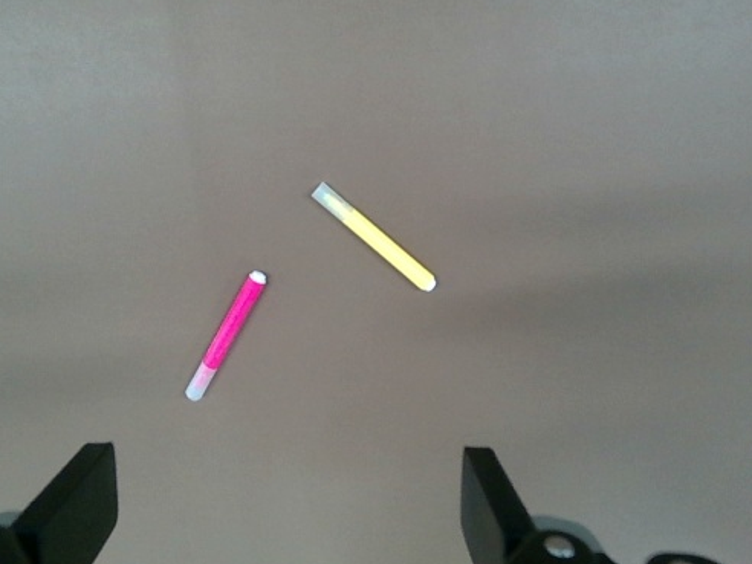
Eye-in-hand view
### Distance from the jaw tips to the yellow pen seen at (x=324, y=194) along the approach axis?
It's 33.8 cm.

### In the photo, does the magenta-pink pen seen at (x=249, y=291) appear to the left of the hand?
Yes

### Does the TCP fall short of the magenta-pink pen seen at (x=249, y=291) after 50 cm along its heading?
No

